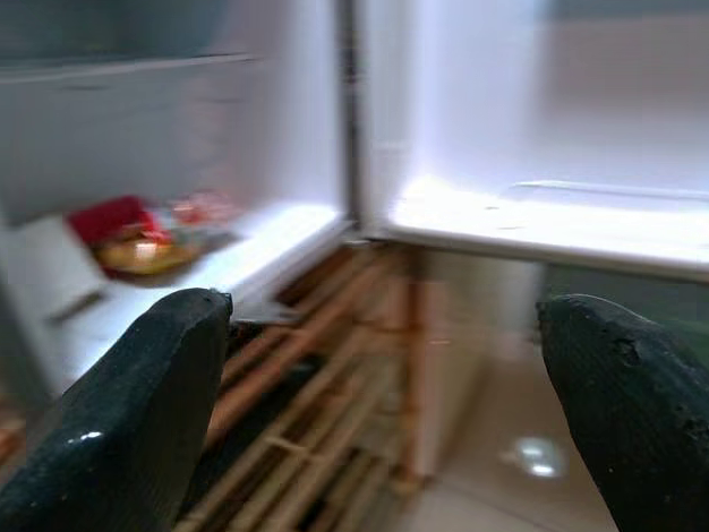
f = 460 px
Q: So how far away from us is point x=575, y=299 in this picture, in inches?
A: Its depth is about 3.5 in.
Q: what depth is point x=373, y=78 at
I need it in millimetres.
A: It's about 475 mm away.
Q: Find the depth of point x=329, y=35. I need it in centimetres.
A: Around 45.8 cm.
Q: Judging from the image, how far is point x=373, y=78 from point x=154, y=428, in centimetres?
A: The distance is about 46.7 cm.
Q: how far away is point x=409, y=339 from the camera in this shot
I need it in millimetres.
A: Roughly 784 mm.
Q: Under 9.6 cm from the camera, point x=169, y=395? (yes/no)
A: yes
